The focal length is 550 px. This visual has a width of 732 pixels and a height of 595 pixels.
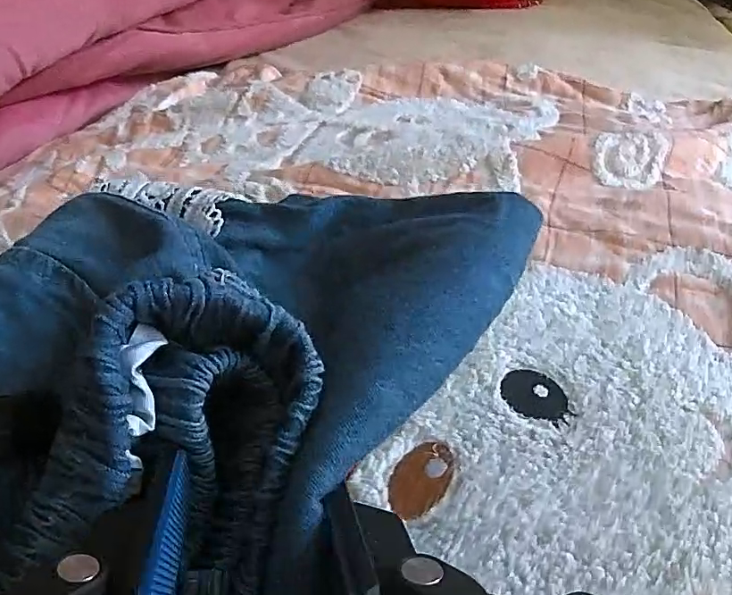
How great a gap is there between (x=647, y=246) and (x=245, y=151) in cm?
31.0

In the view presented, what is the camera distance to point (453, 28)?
0.767 meters

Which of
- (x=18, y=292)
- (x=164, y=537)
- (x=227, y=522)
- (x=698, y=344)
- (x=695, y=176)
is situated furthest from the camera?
(x=695, y=176)

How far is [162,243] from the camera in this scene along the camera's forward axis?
151 mm

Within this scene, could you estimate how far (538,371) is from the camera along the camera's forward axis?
23.2 cm

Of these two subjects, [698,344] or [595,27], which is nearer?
[698,344]

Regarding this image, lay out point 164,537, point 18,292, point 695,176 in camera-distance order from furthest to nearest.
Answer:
1. point 695,176
2. point 18,292
3. point 164,537

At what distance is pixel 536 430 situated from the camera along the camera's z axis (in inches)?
8.24

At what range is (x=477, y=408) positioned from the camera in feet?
0.721

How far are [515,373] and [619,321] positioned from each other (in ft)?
0.220

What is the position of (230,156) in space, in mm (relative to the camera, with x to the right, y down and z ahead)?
(-106, -115, 423)

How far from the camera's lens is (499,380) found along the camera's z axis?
0.231 m

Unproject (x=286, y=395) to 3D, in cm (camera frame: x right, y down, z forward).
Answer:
(-1.6, 2.0, 11.1)

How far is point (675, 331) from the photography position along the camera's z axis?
0.243 m

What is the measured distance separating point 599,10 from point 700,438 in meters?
0.959

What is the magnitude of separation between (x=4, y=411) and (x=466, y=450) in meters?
0.162

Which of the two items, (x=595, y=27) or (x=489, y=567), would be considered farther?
(x=595, y=27)

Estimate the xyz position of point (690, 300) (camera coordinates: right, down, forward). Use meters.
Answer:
(0.177, -0.001, 0.258)

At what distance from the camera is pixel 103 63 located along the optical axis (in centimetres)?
57.2

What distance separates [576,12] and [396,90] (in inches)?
23.70

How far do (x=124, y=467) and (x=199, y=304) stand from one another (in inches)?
1.46

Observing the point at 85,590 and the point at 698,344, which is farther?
the point at 698,344

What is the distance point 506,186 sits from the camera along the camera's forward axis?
0.350 metres
